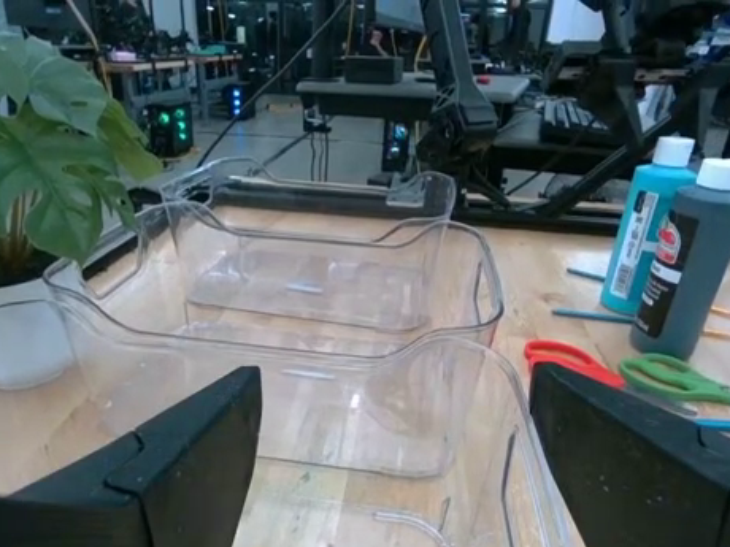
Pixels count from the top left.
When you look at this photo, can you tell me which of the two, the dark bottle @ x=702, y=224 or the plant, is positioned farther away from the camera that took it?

dark bottle

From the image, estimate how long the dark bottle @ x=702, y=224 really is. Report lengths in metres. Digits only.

0.157

